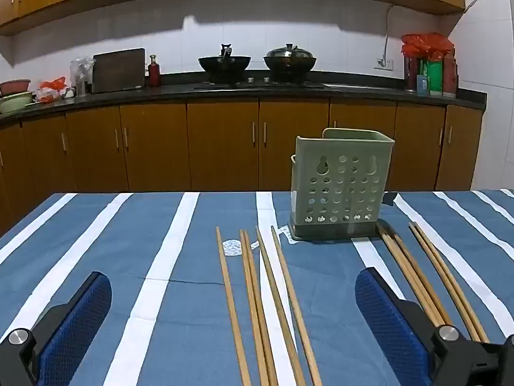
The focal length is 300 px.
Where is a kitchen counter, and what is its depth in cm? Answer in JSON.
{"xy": [235, 91], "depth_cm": 140.2}
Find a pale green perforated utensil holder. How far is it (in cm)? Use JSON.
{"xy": [340, 188], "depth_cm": 35.6}
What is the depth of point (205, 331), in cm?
24.0
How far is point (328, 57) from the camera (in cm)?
180.6
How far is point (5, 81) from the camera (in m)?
1.78
